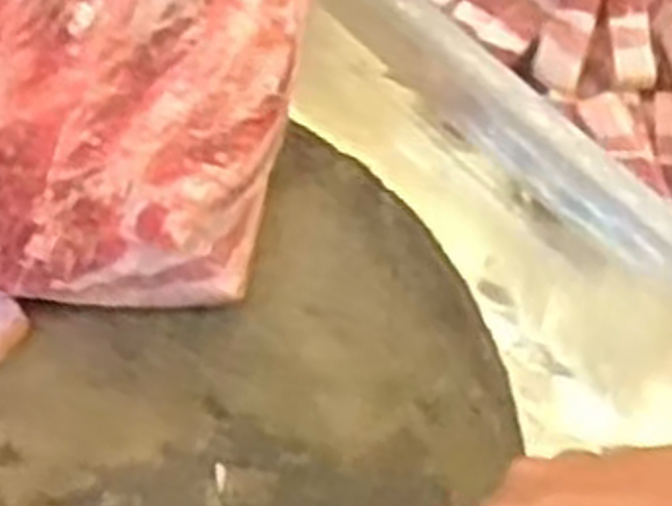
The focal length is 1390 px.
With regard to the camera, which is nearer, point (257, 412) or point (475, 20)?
point (257, 412)

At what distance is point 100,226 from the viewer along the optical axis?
1.718ft

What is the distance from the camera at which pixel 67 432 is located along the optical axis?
0.547m

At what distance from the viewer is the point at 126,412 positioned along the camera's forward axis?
1.803 ft

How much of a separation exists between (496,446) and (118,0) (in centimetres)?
22.8

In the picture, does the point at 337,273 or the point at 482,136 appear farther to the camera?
the point at 482,136

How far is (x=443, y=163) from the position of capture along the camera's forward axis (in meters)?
0.686

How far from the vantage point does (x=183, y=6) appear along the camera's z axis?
538 mm

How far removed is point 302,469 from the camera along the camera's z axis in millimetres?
543

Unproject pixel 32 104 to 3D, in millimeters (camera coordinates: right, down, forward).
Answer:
(-119, -58, 541)

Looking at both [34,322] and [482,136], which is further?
[482,136]

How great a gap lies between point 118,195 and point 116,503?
120 millimetres

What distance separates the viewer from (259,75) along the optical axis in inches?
21.05

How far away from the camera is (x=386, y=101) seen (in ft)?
2.272

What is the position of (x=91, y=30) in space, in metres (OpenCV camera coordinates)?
(-0.096, -0.087, 0.541)

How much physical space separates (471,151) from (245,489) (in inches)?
8.87

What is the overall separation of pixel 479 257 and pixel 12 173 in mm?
248

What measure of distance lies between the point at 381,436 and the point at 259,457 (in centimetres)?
4.9

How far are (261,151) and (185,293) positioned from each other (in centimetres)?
6.5

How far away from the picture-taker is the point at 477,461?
54.3cm

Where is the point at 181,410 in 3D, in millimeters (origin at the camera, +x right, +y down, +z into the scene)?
(-62, 63, 550)
